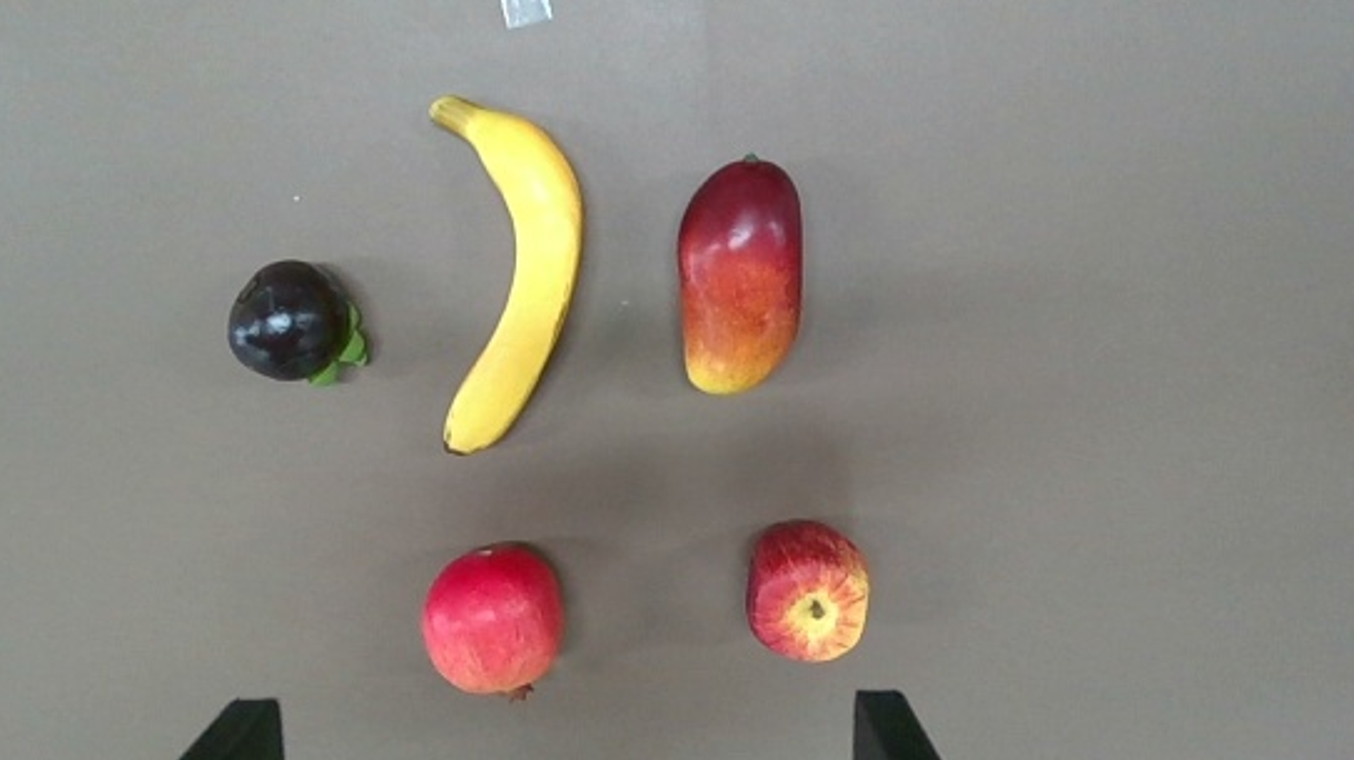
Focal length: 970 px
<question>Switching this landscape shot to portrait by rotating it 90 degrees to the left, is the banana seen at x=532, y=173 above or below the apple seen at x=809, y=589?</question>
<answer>below</answer>
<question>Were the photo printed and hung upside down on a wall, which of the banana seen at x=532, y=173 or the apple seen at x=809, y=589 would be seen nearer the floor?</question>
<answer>the banana</answer>
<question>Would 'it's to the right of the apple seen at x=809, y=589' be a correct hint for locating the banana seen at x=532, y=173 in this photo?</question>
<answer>no</answer>
